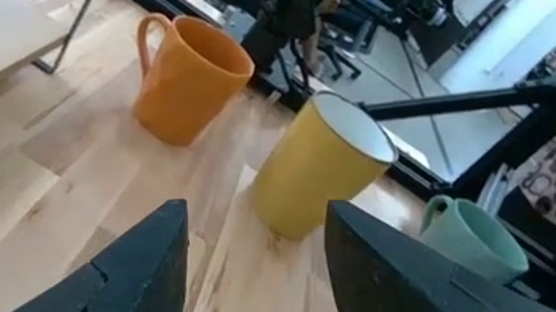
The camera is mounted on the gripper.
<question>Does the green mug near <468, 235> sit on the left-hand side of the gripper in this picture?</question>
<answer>No.</answer>
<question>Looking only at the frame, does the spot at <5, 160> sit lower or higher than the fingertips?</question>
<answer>Higher.</answer>
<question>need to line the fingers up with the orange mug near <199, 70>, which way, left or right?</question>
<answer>Left.</answer>
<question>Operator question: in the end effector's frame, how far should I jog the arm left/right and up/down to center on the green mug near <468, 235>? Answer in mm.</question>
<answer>Right 227 mm and down 194 mm.</answer>
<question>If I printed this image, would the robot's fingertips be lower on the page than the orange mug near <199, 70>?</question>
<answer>Yes.</answer>
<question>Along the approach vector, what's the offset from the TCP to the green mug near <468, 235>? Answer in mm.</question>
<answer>Approx. 319 mm.</answer>
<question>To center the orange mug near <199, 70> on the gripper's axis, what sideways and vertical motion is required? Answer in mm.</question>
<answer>Left 27 mm and down 40 mm.</answer>
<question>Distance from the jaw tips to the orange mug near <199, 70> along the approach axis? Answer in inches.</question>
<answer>Approx. 13 in.</answer>
